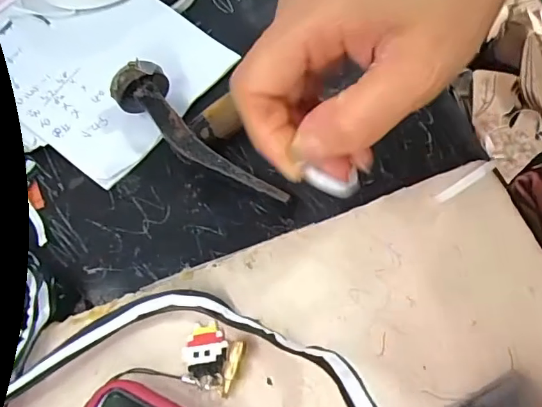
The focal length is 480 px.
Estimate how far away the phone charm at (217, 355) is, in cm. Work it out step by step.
Edges: (216, 322), (191, 384)
Physical span ≈ 3.2 cm
Span in the image = √((216 − 191)² + (384 − 322)²) = 67 px
Distance = focal length × physical span / span in the image = 480 × 3.2 / 67 = 22.9 cm
